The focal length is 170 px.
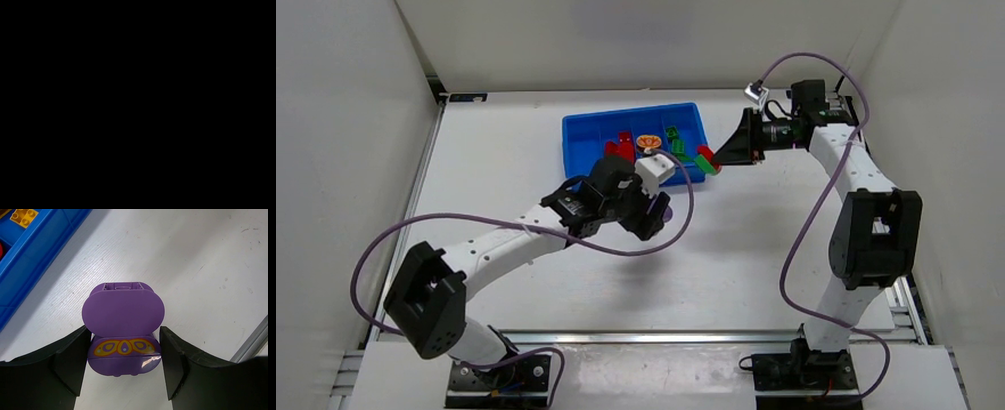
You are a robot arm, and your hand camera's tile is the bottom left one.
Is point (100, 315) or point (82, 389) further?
point (82, 389)

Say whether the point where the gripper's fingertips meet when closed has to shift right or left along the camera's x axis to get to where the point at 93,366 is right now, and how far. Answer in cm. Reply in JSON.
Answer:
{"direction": "left", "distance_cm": 2.7}

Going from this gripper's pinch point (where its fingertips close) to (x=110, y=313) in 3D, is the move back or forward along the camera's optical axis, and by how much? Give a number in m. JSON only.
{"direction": "back", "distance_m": 0.026}

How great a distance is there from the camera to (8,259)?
189mm

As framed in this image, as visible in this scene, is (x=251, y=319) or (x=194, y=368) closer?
(x=194, y=368)

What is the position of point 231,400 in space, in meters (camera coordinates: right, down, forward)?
(0.030, 0.026, 0.048)

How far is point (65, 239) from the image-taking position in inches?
10.70

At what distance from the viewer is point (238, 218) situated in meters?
0.310

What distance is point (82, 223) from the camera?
0.283 meters

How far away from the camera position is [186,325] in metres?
0.297

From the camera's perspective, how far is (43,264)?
0.861 ft

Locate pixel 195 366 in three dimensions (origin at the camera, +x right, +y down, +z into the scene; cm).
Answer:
(2.6, 2.2, 6.5)

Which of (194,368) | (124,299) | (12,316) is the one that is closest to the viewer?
(194,368)

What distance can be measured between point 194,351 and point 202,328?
233 mm

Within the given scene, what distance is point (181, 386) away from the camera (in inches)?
3.32

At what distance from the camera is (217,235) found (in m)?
0.305

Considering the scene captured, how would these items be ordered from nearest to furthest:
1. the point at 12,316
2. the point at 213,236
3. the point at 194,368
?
the point at 194,368
the point at 12,316
the point at 213,236

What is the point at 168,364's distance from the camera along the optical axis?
0.362 feet

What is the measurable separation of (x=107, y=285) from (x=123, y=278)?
0.133m

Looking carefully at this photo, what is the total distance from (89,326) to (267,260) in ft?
1.205

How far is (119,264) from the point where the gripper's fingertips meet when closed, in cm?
17.0

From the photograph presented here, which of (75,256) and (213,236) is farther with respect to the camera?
(213,236)

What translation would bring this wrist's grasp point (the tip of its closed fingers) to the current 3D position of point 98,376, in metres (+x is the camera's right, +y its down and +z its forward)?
(-0.050, 0.096, 0.131)

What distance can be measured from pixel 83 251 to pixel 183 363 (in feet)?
0.861

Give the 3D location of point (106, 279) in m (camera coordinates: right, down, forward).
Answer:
(-0.042, -0.055, 0.285)

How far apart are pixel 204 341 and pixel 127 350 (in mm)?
214

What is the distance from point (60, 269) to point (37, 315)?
86 mm
